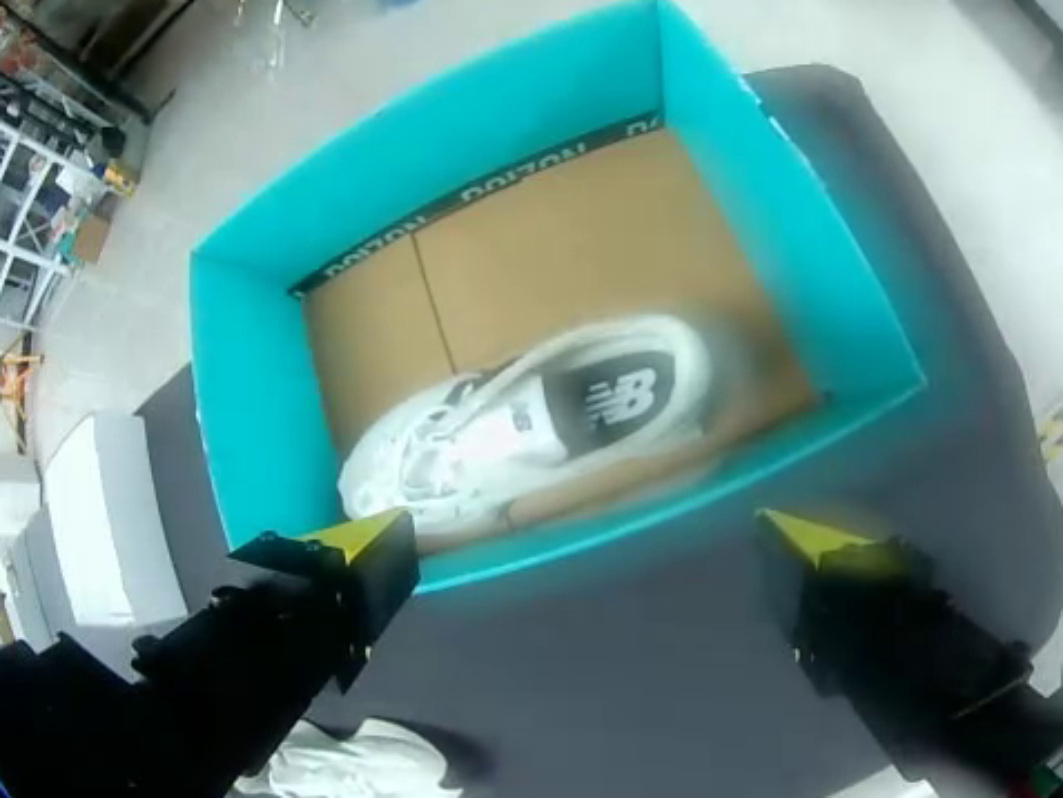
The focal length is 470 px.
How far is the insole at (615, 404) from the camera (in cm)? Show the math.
True span ~ 5.0 cm
Edges: (604, 359), (623, 436)
Span in the image = sqrt((623 - 604)**2 + (436 - 359)**2) = 79 px
Distance from the camera = focal length * true span / span in the image = 470 * 5.0 / 79 = 29.7 cm
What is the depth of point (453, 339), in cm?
38.1
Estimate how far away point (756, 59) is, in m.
1.230
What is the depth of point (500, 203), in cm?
39.4
